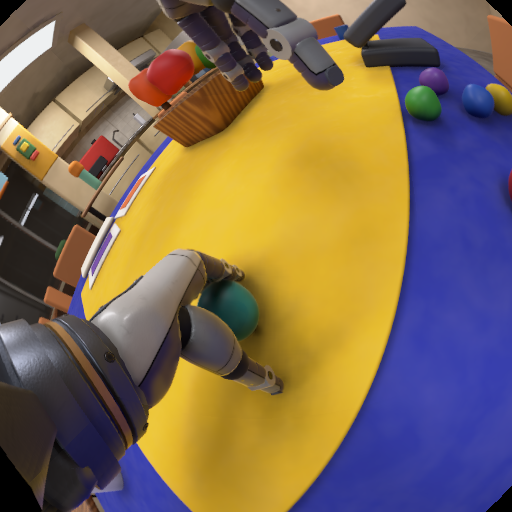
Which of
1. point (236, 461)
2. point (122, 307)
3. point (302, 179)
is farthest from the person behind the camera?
point (302, 179)

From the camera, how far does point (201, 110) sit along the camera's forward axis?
0.447 m

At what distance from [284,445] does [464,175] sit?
0.330m

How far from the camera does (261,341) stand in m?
0.185

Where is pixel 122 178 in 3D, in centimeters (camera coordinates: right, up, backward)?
(-206.3, 119.8, -258.8)

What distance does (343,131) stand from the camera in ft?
0.846

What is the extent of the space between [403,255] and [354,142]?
181 mm

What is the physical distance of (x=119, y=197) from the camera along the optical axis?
2.619 metres

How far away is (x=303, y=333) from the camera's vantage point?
168 millimetres

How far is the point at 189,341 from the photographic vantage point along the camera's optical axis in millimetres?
88

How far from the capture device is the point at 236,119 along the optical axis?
0.526 m

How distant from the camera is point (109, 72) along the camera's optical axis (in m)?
1.465

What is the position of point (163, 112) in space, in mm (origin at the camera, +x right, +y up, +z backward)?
(-837, 1298, -1430)

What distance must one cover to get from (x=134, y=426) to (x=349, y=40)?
70.0cm

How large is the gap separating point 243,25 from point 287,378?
29.9 cm

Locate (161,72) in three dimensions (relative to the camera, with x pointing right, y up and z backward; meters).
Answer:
(-0.225, 0.438, -0.319)

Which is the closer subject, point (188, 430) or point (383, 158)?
point (188, 430)

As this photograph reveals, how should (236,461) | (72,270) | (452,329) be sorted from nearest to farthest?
(452,329), (236,461), (72,270)

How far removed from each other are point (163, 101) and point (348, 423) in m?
0.713

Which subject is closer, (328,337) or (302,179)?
(328,337)

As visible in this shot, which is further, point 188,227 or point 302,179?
point 188,227

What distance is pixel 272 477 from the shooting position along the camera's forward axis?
10.8 cm

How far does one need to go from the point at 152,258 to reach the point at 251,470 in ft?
1.269
